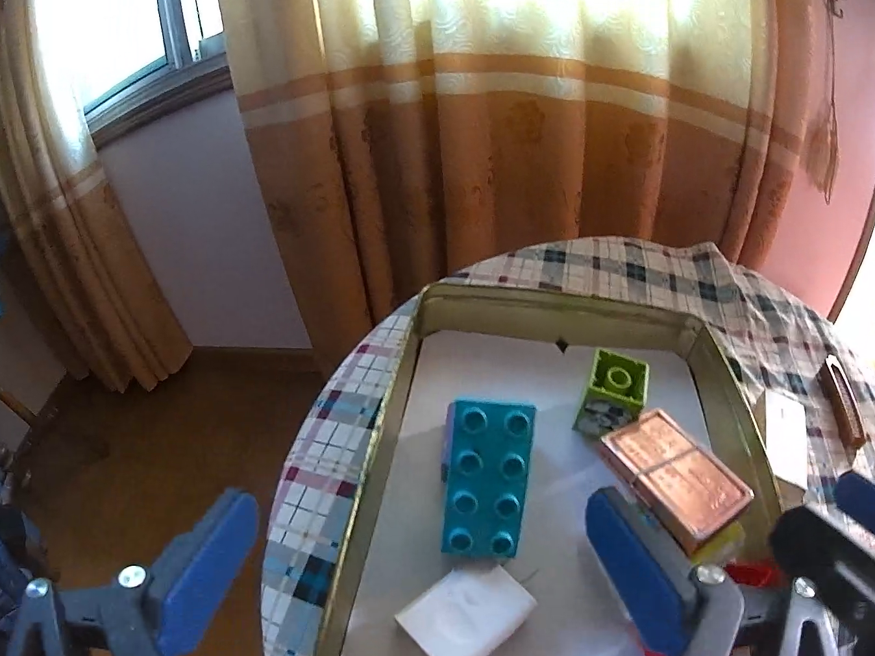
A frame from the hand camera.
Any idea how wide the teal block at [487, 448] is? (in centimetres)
~3cm
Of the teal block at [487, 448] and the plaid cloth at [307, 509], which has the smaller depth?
the teal block
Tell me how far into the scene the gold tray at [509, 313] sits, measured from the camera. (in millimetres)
~252mm
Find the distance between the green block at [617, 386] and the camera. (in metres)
~0.18m
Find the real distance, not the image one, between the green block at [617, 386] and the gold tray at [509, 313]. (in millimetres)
~94mm
